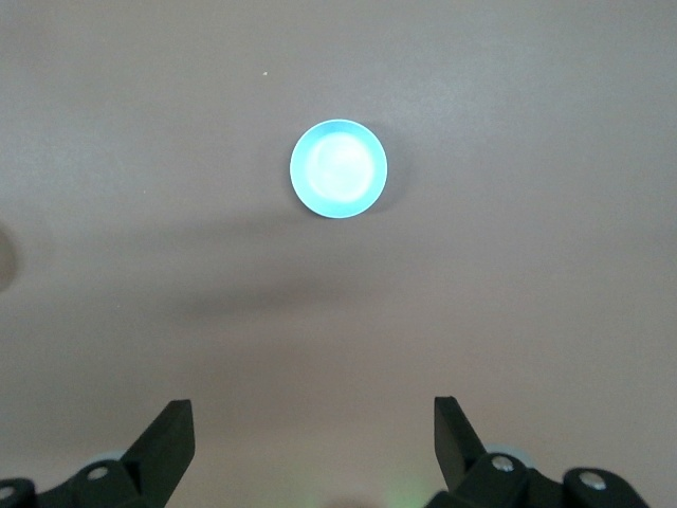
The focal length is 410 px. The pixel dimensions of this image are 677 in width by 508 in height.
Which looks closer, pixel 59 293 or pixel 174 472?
pixel 174 472

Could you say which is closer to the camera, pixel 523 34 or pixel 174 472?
pixel 174 472

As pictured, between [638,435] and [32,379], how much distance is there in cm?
94.6

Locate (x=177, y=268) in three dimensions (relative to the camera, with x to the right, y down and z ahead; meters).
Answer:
(-0.236, 0.018, 0.588)

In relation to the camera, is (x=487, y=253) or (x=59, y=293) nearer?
(x=487, y=253)

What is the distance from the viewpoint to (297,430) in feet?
2.11

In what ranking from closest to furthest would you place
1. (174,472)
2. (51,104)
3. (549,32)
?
(174,472) → (549,32) → (51,104)

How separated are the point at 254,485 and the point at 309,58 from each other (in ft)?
2.15

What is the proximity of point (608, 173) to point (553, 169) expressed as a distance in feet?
0.24

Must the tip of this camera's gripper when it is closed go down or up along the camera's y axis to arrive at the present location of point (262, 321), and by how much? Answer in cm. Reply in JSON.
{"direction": "down", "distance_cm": 3.7}

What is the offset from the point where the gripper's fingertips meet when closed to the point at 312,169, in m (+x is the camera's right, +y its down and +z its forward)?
(-0.027, -0.174, 0.381)

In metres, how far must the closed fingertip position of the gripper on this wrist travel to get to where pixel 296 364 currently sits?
0.47

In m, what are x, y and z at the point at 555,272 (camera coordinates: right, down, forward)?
(0.299, 0.024, 0.568)

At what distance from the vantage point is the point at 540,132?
0.53 m

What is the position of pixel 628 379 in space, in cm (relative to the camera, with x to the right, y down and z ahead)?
(42.6, 18.3, 60.0)

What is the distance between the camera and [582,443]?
0.63 metres

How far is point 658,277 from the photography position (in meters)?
0.56

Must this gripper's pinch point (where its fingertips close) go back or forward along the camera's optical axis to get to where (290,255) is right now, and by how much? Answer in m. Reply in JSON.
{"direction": "forward", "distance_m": 0.414}

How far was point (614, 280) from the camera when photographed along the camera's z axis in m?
0.57

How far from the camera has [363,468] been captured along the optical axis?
0.66 m

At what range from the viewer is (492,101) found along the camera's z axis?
519 millimetres

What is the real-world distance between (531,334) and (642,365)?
0.17 meters

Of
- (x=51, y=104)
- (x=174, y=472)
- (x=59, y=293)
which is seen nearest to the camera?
(x=174, y=472)

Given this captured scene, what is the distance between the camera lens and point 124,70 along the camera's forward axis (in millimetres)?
529

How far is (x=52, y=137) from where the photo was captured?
1.811 ft

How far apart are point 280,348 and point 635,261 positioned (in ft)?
1.69

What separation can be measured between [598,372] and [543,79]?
42.2 cm
